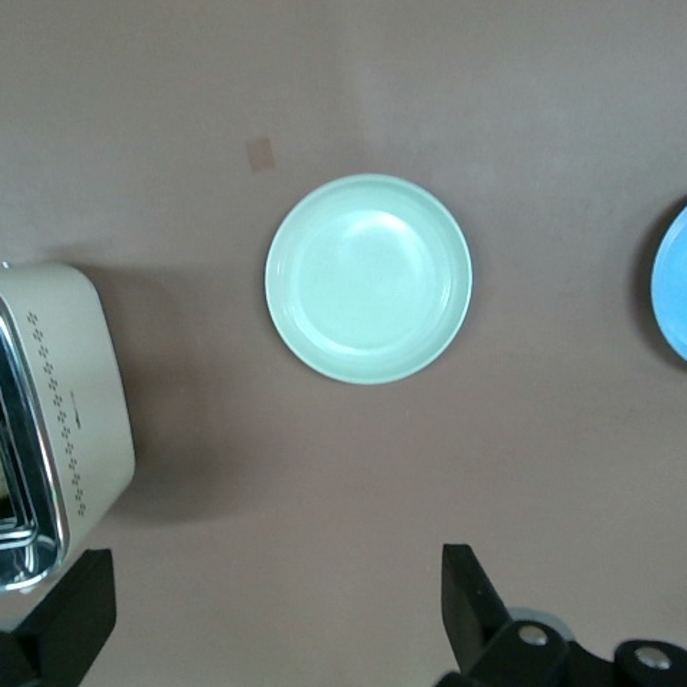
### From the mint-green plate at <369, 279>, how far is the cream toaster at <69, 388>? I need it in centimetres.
29.1cm.

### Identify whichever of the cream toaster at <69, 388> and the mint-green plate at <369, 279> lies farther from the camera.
The mint-green plate.

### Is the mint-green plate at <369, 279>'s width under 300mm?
Yes.

